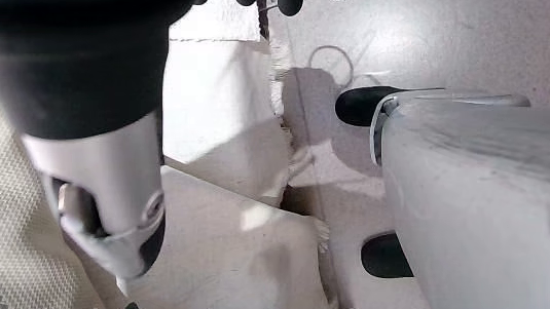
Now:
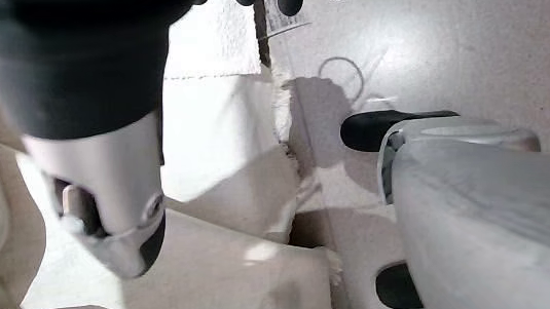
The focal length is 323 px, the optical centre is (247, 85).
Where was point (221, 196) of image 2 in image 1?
[218, 159]
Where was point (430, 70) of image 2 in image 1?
[427, 47]
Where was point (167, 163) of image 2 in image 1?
[164, 124]
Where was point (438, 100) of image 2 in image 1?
[433, 77]
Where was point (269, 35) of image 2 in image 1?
[269, 6]
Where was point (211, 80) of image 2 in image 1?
[210, 44]
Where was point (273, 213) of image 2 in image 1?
[267, 178]
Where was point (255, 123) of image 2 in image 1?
[252, 91]
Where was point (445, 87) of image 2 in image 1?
[441, 65]
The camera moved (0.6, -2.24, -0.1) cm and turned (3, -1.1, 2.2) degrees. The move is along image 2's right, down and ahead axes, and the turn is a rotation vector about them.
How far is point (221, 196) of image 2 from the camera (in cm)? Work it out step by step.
Match in image 1: (218, 159)
Lens distortion: small
Corrected for the turn = (218, 159) rotated by (-3, 1.1, -2.2) degrees = (227, 178)
Shift in y = 178 - 196 = -18 px
Pixels from centre = 178 - 85 = 93 px
Depth = (focal length * move down - pixels from centre * move ahead) / shift = (323 * (-2.24) - 93 * (-0.1)) / (-18) = (-723.52 - (-9.3)) / (-18) = -714.22 / (-18) = 39.7 cm
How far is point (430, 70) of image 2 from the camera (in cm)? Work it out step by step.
Match in image 1: (427, 47)
Lens distortion: small
Corrected for the turn = (427, 47) rotated by (-3, 1.1, -2.2) degrees = (433, 57)
Shift in y = 57 - 70 = -13 px
Pixels from centre = 57 - 85 = -28 px
Depth = (focal length * move down - pixels from centre * move ahead) / shift = (323 * (-2.24) - (-28) * (-0.1)) / (-13) = (-723.52 - 2.8) / (-13) = -726.32 / (-13) = 55.9 cm
